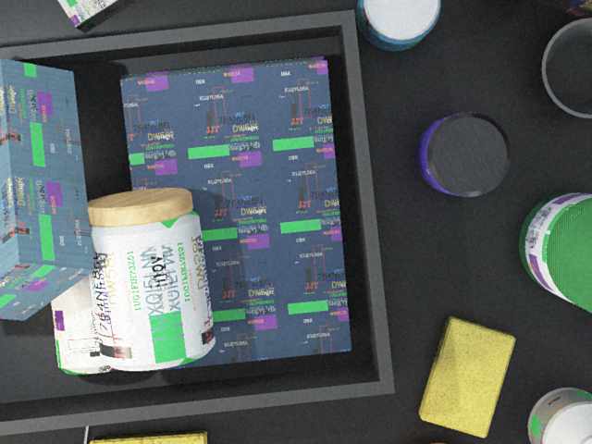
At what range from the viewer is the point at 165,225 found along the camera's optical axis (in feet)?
4.10

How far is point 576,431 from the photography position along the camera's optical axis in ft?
4.32

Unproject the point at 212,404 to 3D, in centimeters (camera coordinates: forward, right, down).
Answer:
(131.3, -6.5, 14.3)

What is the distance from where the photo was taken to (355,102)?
1305mm

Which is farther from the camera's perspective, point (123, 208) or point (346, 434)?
point (346, 434)

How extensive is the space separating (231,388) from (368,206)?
0.19 meters

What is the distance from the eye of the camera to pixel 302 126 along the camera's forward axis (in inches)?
52.14

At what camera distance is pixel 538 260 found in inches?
51.76

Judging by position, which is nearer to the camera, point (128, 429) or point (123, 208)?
point (123, 208)

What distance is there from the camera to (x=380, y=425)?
143.4 centimetres

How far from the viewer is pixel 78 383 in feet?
4.69

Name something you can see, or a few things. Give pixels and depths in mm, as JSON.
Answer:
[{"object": "book", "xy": [252, 197], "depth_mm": 1333}, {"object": "can", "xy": [463, 154], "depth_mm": 1304}]

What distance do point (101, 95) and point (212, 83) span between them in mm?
147

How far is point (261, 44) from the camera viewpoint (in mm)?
1420

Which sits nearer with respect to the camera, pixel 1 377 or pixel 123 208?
pixel 123 208

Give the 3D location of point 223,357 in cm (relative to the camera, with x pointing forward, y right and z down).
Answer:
(135.8, -5.9, 10.9)

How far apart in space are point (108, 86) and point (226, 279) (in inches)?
8.07

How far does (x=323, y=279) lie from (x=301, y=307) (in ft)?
0.10
